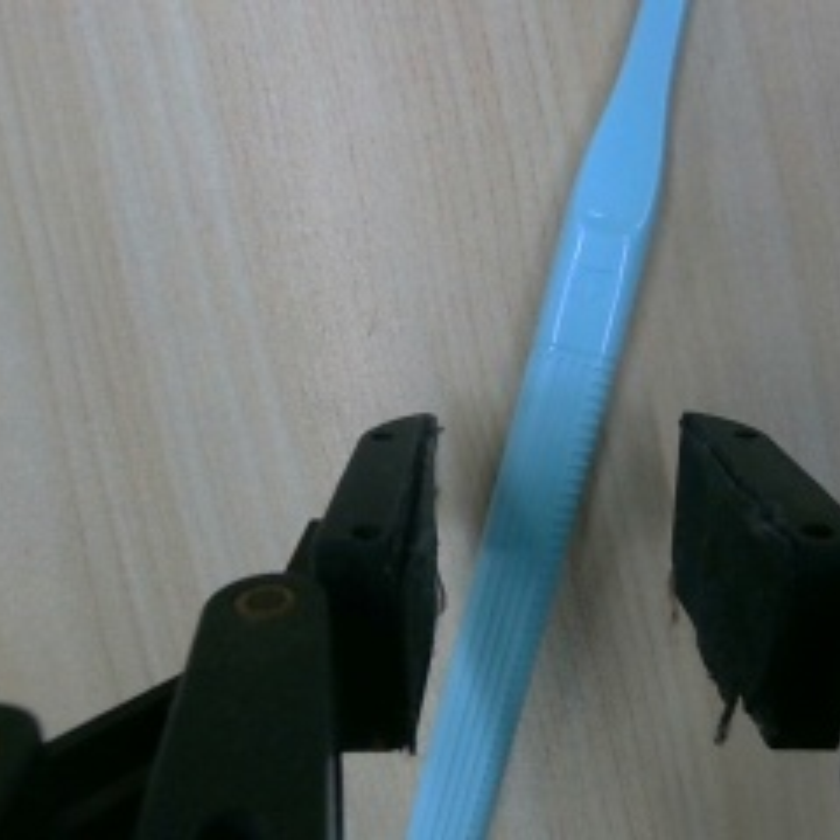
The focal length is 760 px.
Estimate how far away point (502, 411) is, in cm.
11.6
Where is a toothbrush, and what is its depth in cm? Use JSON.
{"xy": [617, 183], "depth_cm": 10.8}
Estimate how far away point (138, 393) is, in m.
0.12
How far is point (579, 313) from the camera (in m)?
0.11
